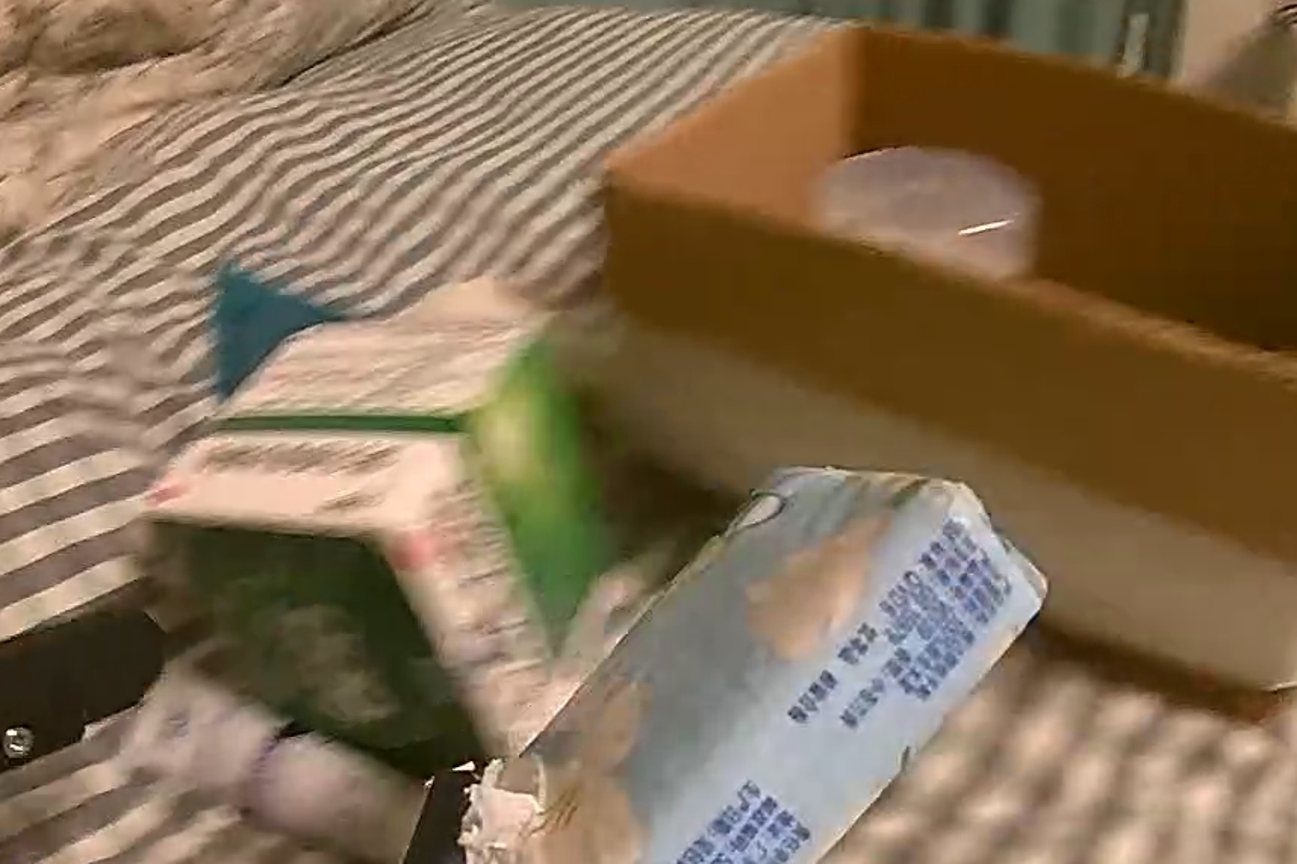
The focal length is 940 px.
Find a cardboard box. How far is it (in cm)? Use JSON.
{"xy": [380, 531], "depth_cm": 17.3}
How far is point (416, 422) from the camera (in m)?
0.19
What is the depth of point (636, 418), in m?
0.28
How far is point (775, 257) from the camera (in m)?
0.21
